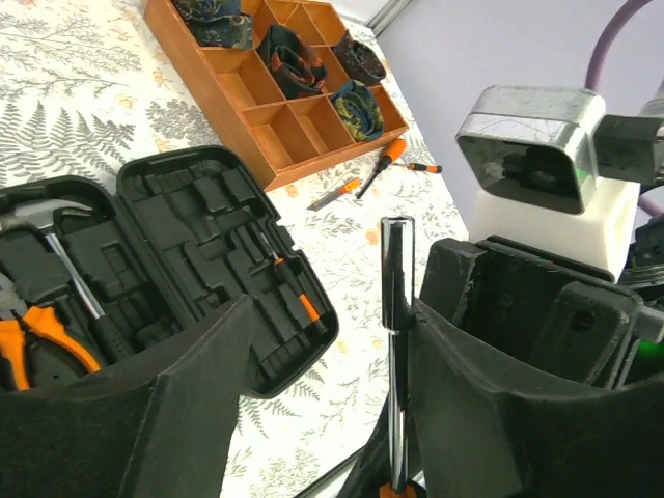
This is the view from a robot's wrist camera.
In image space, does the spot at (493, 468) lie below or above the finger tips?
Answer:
In the image, the spot at (493, 468) is below the finger tips.
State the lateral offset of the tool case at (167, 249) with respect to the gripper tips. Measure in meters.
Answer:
Around 0.148 m to the left.
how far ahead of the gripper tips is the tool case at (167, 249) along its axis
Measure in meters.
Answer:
That'd be 0.158 m.
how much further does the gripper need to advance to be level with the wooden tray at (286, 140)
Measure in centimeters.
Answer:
It's 38.0 cm.
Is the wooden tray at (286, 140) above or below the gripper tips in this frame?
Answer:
In the frame, the wooden tray at (286, 140) is above the gripper tips.
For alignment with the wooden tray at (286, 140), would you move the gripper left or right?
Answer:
My answer: left.
